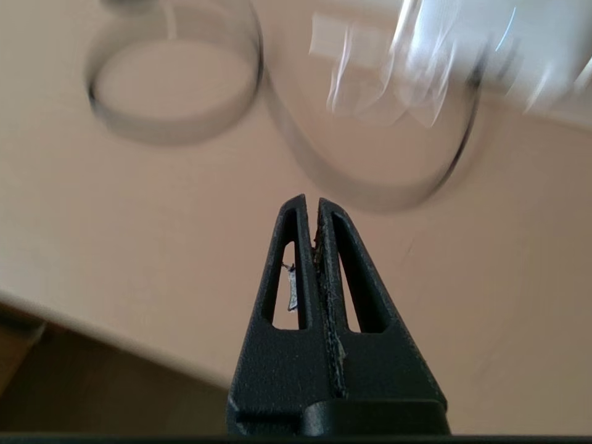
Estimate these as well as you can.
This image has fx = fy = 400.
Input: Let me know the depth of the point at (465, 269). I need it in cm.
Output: Maybe 41.6 centimeters.
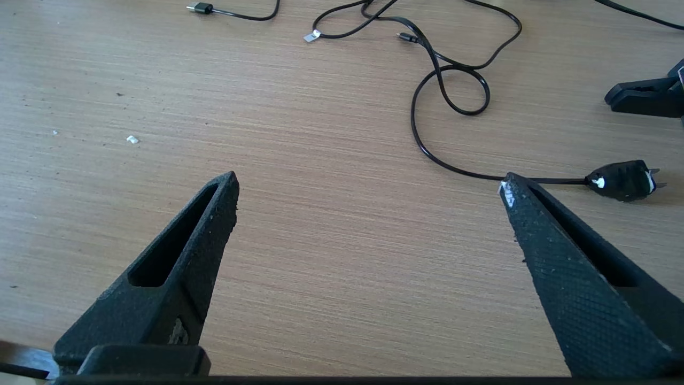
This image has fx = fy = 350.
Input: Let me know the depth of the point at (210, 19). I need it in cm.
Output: Maybe 38.6 centimeters.
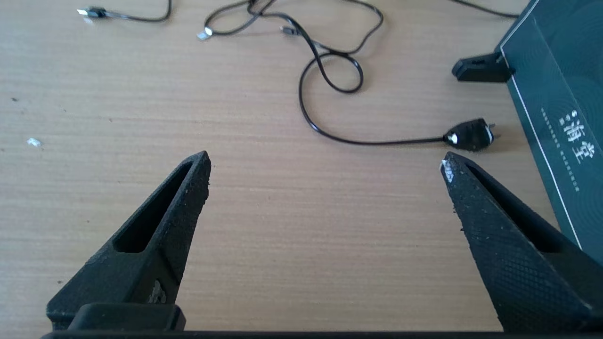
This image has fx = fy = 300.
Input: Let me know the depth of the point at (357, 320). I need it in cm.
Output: Maybe 22.8 centimeters.
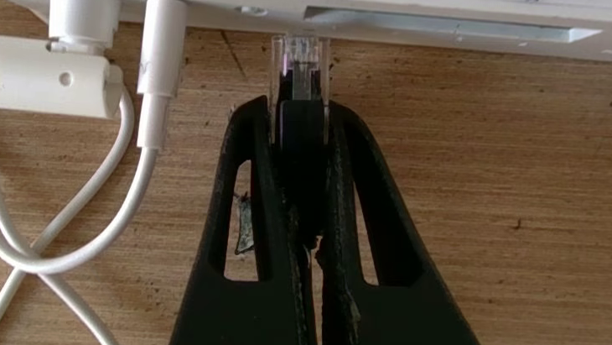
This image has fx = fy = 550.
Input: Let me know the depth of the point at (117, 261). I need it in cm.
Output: Maybe 14.9 centimeters.
